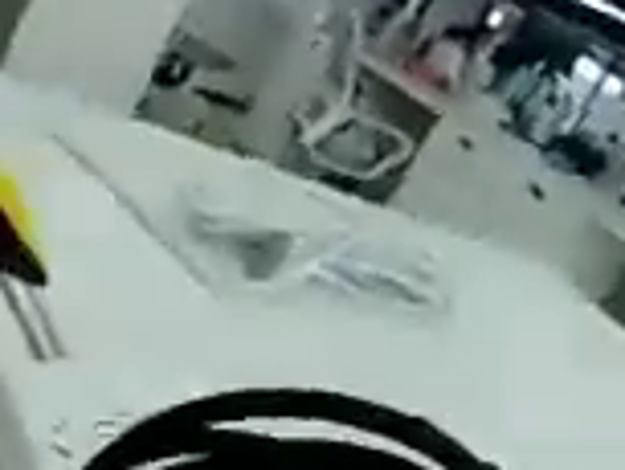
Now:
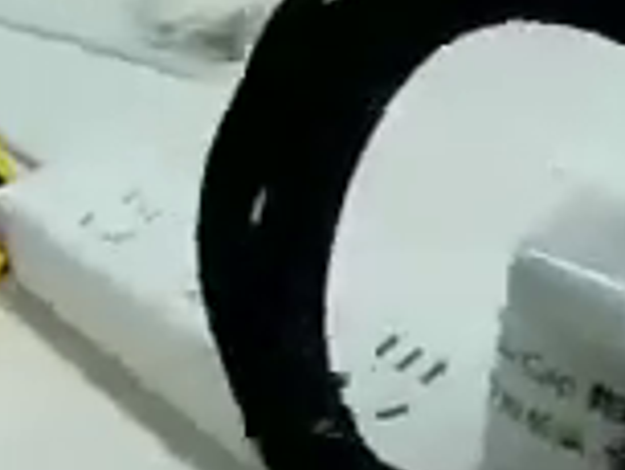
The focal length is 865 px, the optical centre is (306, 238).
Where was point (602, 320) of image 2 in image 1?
out of view
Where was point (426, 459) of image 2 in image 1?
out of view
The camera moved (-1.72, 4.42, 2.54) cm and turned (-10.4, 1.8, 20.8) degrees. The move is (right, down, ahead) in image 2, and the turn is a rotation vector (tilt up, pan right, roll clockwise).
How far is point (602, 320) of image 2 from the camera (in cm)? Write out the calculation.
Same point in image 1: out of view, so can't triangulate
Depth ≈ 11.9 cm
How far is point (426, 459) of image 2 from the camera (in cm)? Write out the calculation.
Same point in image 1: out of view, so can't triangulate
Depth ≈ 16.5 cm
